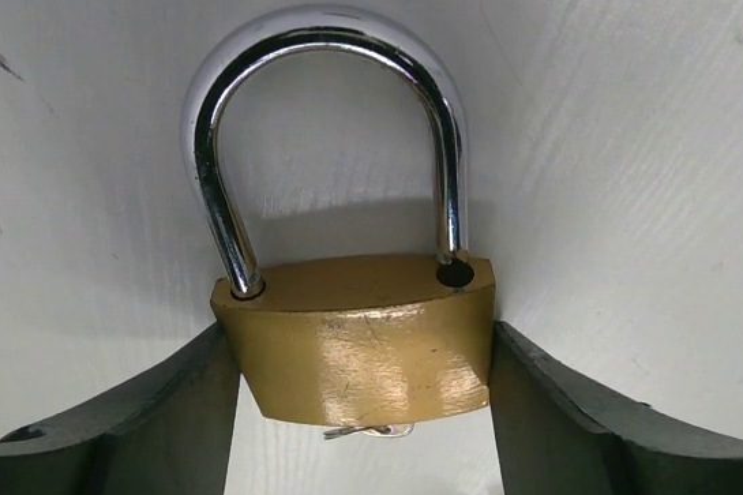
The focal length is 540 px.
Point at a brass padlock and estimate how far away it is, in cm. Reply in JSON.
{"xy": [356, 341], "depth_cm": 12.2}
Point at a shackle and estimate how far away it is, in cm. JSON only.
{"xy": [289, 32], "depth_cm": 8.9}
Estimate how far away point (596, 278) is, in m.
0.134
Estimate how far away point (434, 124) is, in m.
0.099
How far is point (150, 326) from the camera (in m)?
0.147
